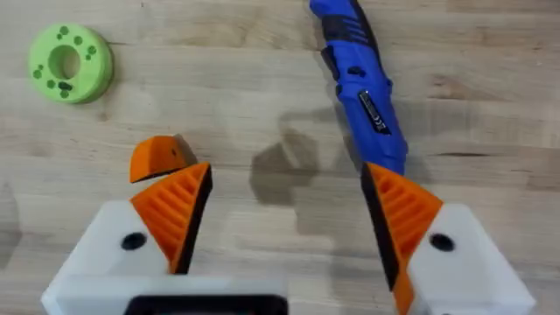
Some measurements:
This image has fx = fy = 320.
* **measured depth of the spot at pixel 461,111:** 348 mm
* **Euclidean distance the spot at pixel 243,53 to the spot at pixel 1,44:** 293 mm
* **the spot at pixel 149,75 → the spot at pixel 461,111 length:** 354 mm
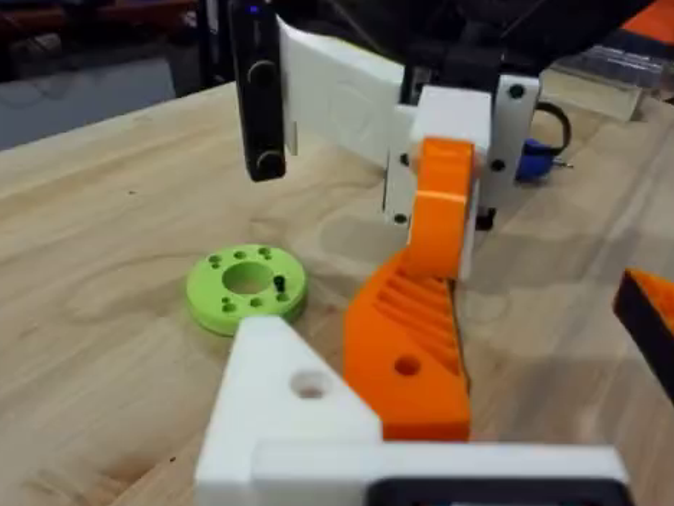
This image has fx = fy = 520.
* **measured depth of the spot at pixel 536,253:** 488 mm
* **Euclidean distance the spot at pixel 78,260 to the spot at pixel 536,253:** 401 mm
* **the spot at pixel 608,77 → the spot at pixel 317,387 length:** 820 mm
